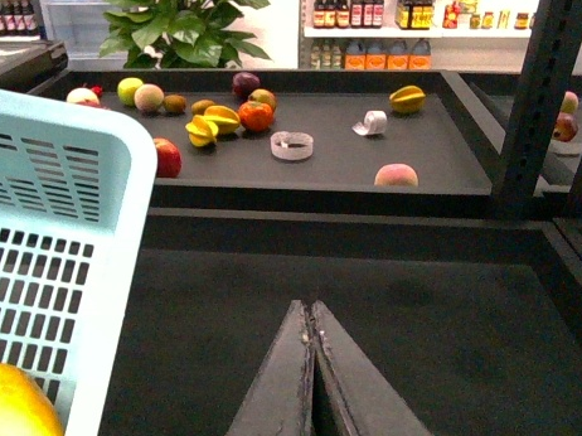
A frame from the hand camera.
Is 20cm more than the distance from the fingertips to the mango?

No

